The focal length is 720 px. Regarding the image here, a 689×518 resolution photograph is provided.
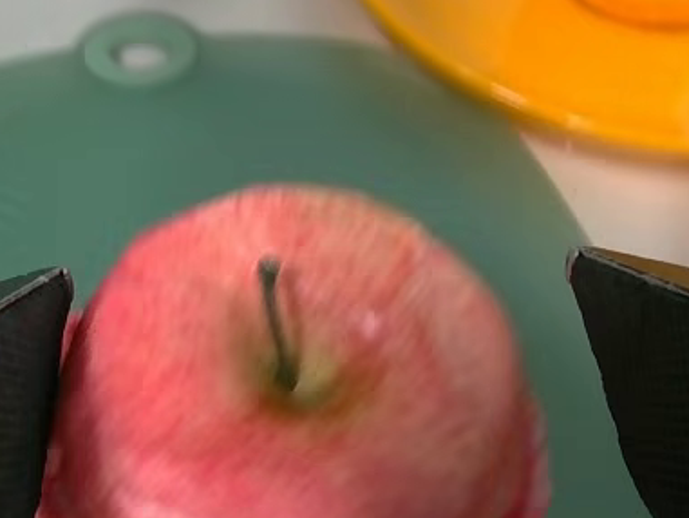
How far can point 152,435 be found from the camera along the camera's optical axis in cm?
7.9

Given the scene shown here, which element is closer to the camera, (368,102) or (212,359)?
(212,359)

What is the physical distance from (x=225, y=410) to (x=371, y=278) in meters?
0.027

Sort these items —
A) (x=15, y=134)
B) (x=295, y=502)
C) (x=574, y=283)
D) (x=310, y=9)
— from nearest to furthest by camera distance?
(x=295, y=502) < (x=574, y=283) < (x=15, y=134) < (x=310, y=9)

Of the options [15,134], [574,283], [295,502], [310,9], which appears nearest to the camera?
[295,502]

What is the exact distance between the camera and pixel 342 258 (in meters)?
0.097

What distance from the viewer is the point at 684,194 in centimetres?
21.4

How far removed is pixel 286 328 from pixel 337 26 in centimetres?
17.3

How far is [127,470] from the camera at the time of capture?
78 millimetres

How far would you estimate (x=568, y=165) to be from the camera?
0.714ft

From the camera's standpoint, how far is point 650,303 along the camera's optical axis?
0.085 metres

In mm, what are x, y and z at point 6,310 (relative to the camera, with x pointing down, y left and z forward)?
(5, 35, 71)

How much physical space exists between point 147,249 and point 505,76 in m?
0.165

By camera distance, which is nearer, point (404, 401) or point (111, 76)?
point (404, 401)

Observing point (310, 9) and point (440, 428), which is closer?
point (440, 428)

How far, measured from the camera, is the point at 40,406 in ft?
0.262

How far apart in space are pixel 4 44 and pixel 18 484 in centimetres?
18.6

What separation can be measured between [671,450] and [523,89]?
165 mm

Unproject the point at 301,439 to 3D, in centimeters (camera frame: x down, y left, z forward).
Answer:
(2.0, 0.5, 8.0)

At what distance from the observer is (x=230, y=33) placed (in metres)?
0.231

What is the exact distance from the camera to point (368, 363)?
0.087 meters

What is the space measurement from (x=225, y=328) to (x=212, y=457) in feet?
0.056

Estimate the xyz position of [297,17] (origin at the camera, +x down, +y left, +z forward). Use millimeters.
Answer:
(-82, 16, 241)
